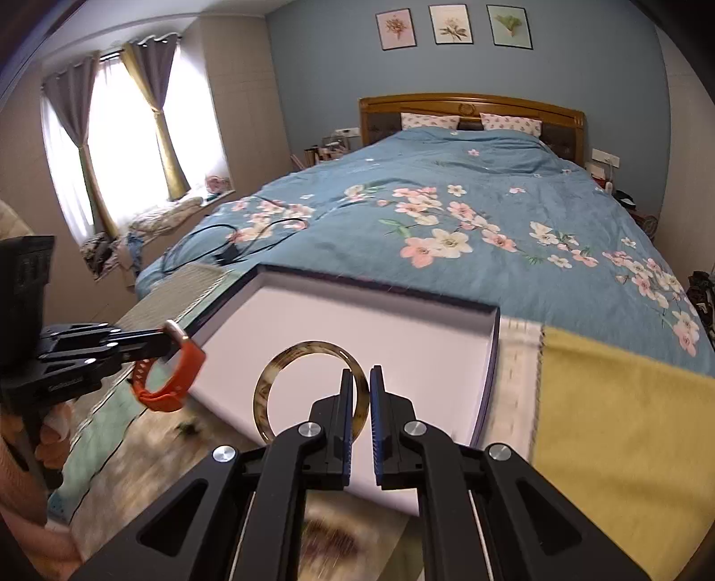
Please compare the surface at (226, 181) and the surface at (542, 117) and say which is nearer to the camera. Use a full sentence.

Measured from the camera, the closer of the surface at (226, 181) and the surface at (542, 117) is the surface at (542, 117).

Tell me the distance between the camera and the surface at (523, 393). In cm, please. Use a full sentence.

The distance between the camera and the surface at (523, 393) comes out to 19.1 centimetres.

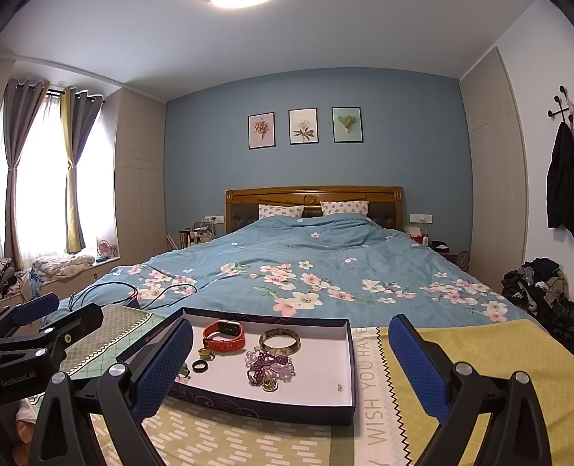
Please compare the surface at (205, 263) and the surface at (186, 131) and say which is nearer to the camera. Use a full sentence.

Measured from the camera, the closer of the surface at (205, 263) and the surface at (186, 131) is the surface at (205, 263).

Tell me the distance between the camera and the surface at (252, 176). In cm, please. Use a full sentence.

The distance between the camera and the surface at (252, 176) comes out to 254.1 centimetres.

